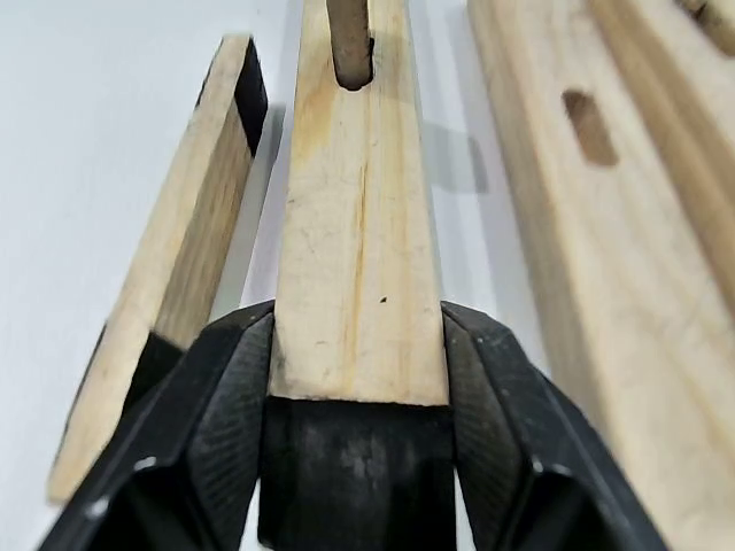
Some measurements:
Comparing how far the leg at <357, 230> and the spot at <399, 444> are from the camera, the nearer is the spot at <399, 444>.
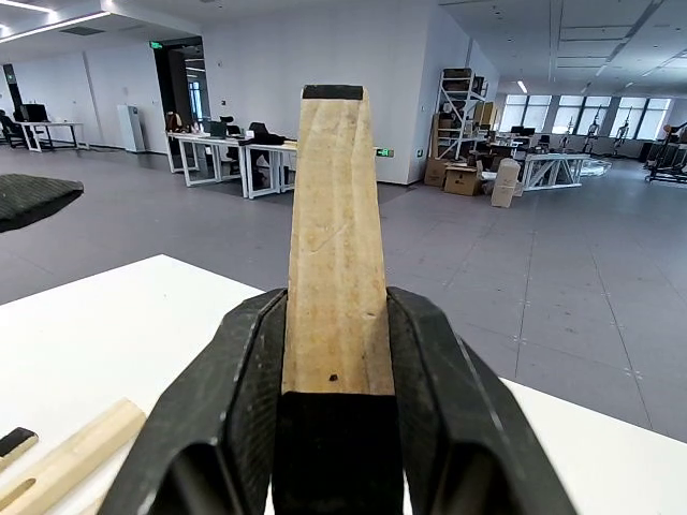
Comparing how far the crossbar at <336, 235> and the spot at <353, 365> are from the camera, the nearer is the spot at <353, 365>.
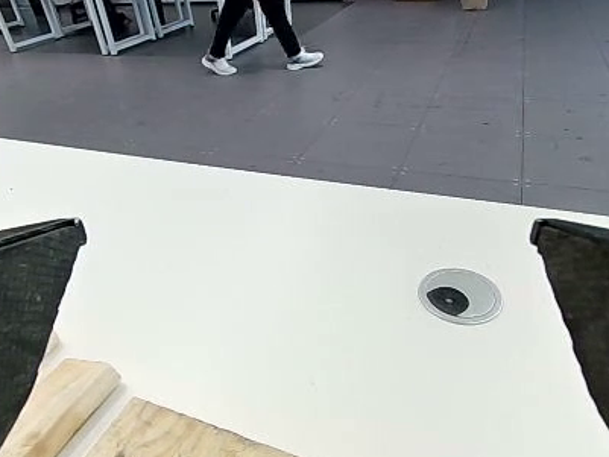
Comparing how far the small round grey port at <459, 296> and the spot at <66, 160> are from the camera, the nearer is the small round grey port at <459, 296>.
